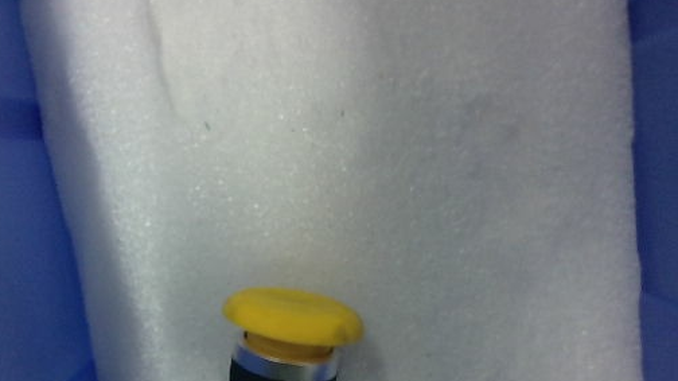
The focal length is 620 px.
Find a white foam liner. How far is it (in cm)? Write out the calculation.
Position in the image: (445, 208)
Endpoints: (79, 271), (635, 237)
Span in the image = sqrt((635 - 79)^2 + (271 - 237)^2) = 557 px
True span ≈ 16.7 cm
Depth = focal length * true span / span in the image = 620 * 16.7 / 557 = 18.6 cm
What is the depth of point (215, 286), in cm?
19.1
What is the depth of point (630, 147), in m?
0.179
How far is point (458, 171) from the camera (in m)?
0.182
